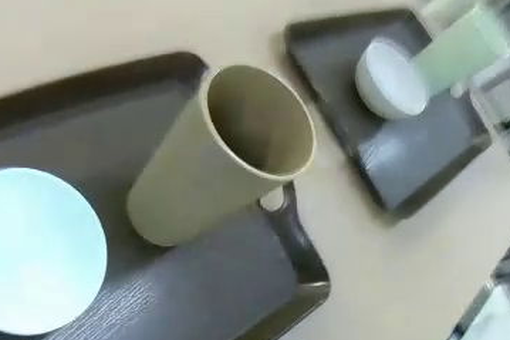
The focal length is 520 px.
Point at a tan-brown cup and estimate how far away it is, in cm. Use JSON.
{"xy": [249, 125], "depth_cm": 37.9}
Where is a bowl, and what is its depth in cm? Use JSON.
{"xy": [387, 78], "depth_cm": 68.2}
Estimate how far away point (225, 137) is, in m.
0.393
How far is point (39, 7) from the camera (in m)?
0.427
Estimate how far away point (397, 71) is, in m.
0.693
